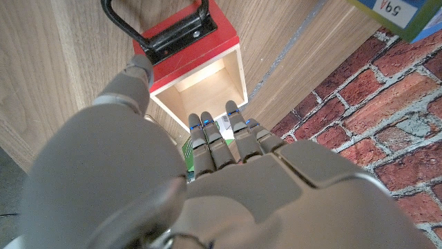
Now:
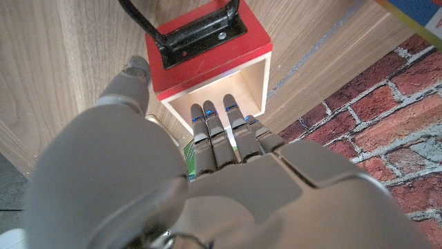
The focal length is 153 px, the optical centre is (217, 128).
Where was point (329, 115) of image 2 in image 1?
[320, 104]
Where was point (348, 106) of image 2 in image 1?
[336, 92]
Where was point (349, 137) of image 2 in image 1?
[340, 123]
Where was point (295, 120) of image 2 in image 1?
[289, 112]
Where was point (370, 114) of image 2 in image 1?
[357, 98]
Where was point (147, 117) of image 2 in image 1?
[145, 117]
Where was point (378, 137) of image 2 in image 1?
[366, 119]
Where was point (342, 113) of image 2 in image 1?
[332, 99]
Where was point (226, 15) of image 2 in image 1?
[199, 16]
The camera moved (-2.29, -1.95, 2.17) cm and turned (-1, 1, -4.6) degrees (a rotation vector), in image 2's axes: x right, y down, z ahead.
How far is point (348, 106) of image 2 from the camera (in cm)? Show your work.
In image 1: (336, 92)
Lens distortion: small
Corrected for the turn = (336, 92) rotated by (1, -1, 4.6) degrees = (335, 99)
Shift in x = 335 − 348 = -13 px
Pixels from centre = 335 − 217 = 118 px
Depth = (focal length × move right − pixels from centre × move ahead) ÷ shift = (153 × (-2.29) − 118 × 2.17) ÷ (-13) = (-350.37 − 256.06) ÷ (-13) = -606.43 ÷ (-13) = 46.6 cm
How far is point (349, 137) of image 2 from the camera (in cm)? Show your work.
In image 1: (340, 123)
Lens distortion: small
Corrected for the turn = (340, 123) rotated by (1, -1, 4.6) degrees = (336, 130)
Shift in x = 336 − 349 = -13 px
Pixels from centre = 336 − 217 = 119 px
Depth = (focal length × move right − pixels from centre × move ahead) ÷ shift = (153 × (-2.29) − 119 × 2.17) ÷ (-13) = (-350.37 − 258.23) ÷ (-13) = -608.6 ÷ (-13) = 46.8 cm
